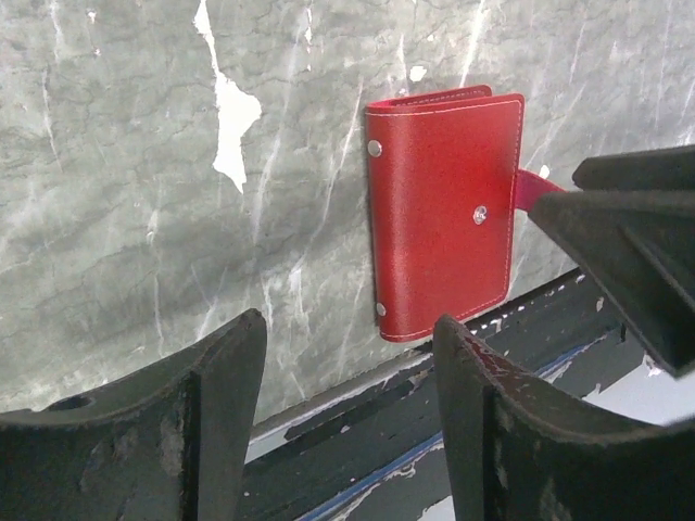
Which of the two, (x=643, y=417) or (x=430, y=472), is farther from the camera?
(x=643, y=417)

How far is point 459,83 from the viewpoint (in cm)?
20.9

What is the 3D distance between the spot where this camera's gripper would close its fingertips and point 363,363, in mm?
87

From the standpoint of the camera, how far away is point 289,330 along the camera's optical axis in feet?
0.660

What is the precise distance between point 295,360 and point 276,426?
0.032m

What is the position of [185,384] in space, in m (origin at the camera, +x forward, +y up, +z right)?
(0.087, -0.023, -0.030)

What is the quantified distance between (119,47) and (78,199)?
0.154ft

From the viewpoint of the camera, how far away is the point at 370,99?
188mm

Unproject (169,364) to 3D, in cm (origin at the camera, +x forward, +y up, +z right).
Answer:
(9.9, -2.2, -3.7)

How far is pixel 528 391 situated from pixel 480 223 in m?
0.142

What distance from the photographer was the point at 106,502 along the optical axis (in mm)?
62

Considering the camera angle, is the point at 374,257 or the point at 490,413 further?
the point at 374,257

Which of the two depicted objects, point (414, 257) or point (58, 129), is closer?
point (58, 129)

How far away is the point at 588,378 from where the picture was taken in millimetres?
353

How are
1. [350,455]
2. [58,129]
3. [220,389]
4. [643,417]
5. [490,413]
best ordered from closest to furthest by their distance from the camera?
[490,413] → [220,389] → [58,129] → [350,455] → [643,417]

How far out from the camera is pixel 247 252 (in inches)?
7.10

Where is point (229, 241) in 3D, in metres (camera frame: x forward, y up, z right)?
(0.176, 0.007, -0.043)

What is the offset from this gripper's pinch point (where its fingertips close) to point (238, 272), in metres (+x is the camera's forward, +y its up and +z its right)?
(0.032, 0.014, -0.042)

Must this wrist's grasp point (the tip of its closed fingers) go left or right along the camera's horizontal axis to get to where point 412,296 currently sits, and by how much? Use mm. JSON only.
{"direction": "right", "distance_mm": 29}

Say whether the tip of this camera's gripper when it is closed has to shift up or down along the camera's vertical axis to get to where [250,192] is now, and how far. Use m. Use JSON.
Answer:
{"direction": "up", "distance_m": 0.043}

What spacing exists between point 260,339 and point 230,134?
7.3 centimetres

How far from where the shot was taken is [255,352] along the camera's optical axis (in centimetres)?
13.4

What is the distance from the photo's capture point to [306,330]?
0.206 m

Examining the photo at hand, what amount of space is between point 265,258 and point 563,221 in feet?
0.380

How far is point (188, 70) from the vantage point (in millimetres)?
151

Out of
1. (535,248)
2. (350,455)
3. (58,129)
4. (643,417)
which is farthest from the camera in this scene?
(643,417)

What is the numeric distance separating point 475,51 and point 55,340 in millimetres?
201
